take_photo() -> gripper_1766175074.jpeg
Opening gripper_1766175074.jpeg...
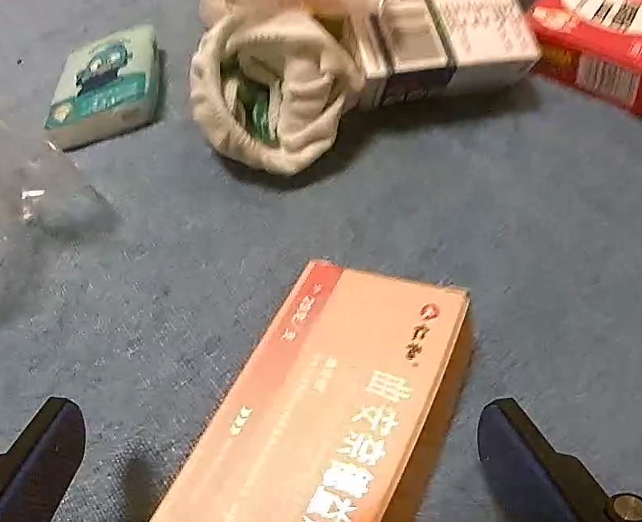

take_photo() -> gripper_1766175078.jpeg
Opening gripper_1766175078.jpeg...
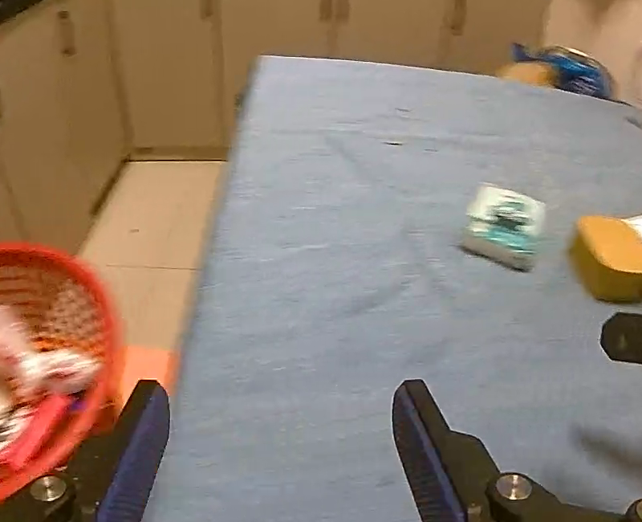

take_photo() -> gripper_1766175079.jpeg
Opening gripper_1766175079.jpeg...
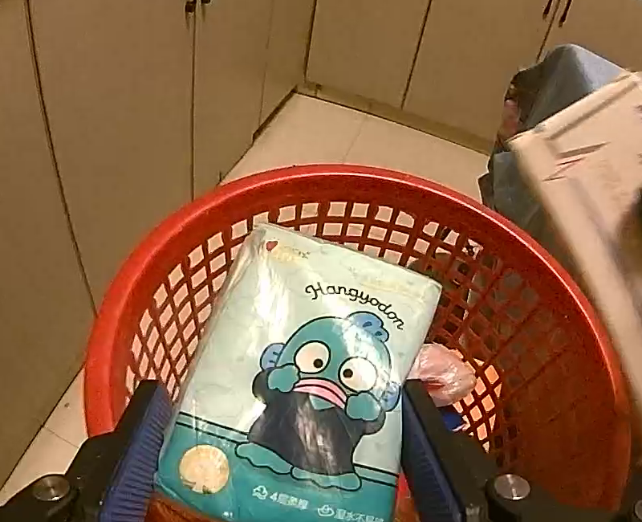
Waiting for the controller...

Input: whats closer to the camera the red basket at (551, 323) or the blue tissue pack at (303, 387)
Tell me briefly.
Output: The blue tissue pack.
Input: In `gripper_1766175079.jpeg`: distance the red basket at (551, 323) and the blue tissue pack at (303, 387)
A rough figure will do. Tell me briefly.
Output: 0.16 metres or so.
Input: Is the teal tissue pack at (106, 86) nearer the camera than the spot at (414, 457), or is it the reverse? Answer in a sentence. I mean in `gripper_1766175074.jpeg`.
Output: The spot at (414, 457) is nearer the lens.
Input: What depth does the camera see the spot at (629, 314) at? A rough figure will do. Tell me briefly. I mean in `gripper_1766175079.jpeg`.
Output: Somewhere near 0.12 metres.
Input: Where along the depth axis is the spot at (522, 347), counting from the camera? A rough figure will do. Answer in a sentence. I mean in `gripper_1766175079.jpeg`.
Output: It's roughly 0.23 metres from the lens.
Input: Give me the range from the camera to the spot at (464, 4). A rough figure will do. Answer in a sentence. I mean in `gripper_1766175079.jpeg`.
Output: The camera is 1.30 metres from the spot at (464, 4).
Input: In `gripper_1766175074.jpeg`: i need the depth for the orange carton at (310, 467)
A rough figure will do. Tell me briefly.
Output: Estimated at 0.10 metres.
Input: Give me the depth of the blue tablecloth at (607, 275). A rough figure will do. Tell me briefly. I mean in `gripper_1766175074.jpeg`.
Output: Close to 0.15 metres.
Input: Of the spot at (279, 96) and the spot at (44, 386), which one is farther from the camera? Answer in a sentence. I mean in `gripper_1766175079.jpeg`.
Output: The spot at (279, 96) is further.
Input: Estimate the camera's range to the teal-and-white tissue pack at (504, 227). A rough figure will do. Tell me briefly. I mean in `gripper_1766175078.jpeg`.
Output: Maybe 0.35 metres.
